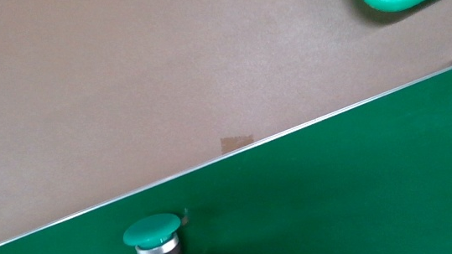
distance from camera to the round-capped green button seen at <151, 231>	22cm
